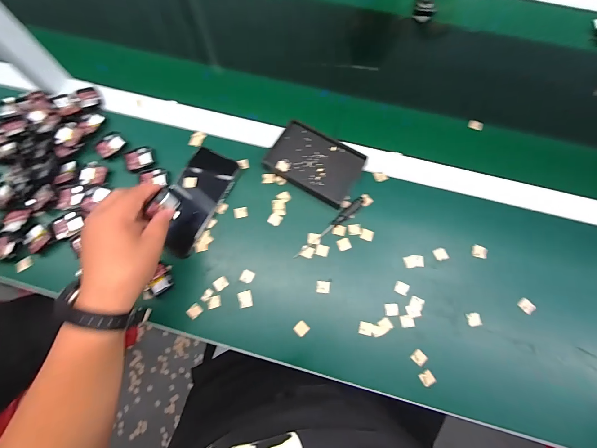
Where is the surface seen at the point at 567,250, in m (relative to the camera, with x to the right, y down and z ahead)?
(0.382, 0.038, 0.409)

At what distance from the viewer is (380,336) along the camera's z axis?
381 mm

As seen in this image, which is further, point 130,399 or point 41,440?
point 130,399

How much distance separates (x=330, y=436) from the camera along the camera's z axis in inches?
11.83

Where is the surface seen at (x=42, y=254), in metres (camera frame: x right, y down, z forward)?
(-0.374, 0.045, 0.420)

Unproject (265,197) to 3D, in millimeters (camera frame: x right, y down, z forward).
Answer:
(-51, -40, 440)

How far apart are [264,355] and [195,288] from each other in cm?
13.3

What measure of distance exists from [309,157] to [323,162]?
0.075 ft

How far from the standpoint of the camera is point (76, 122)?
18.29 inches

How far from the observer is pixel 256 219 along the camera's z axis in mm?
431

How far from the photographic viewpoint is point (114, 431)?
3.152 feet

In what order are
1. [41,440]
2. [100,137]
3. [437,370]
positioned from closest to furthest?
[41,440] → [437,370] → [100,137]

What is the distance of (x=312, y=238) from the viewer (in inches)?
16.51

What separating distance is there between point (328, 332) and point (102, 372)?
10.44 inches

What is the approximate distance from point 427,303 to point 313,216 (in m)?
0.20

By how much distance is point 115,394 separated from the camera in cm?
32.5

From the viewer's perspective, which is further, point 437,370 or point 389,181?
point 389,181

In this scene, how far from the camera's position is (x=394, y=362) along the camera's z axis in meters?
0.37

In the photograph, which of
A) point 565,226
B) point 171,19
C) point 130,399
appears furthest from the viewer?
point 130,399

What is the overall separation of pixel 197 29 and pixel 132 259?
31.98 inches

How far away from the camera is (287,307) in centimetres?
39.9

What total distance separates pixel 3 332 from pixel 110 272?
2.044ft

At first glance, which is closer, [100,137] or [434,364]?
[434,364]
